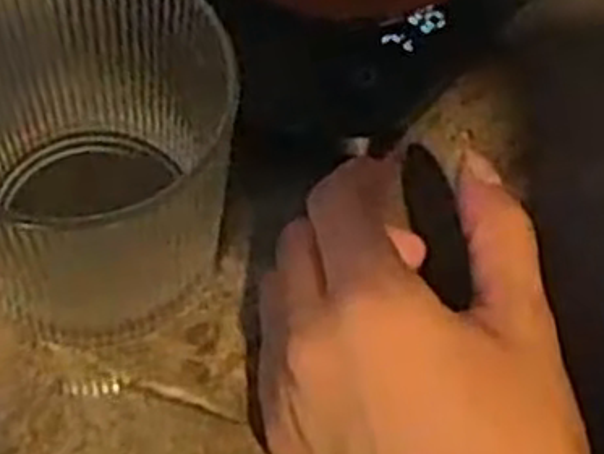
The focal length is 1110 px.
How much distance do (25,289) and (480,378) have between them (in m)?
0.145

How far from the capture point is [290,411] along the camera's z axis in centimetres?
30.1

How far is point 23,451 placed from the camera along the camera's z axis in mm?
324

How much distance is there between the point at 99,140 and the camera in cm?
36.5

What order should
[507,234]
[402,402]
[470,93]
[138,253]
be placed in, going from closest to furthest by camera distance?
[402,402] → [507,234] → [138,253] → [470,93]

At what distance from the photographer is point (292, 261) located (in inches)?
12.66

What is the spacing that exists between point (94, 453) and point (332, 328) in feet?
0.287

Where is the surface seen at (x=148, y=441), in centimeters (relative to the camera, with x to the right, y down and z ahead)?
(-4.6, 6.4, 32.9)

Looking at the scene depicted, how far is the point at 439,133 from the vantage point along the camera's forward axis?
15.28 inches

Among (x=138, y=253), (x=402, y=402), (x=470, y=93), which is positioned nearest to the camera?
(x=402, y=402)

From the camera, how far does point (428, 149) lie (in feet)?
1.256

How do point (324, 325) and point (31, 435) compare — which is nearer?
point (324, 325)

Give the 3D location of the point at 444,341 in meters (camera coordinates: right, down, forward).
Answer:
(0.038, 0.030, 0.295)

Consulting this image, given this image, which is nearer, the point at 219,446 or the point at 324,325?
the point at 324,325

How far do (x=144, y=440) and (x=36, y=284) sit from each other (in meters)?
0.061

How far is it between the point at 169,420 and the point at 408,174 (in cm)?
11.8

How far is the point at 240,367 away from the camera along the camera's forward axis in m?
0.342

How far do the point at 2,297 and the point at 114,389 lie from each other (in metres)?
0.046

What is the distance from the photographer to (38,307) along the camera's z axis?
0.344 m

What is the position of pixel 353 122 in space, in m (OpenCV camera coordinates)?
(0.018, -0.037, 0.393)

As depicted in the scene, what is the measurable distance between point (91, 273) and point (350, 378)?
4.04 inches

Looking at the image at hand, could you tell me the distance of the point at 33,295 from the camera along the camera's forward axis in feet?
1.131
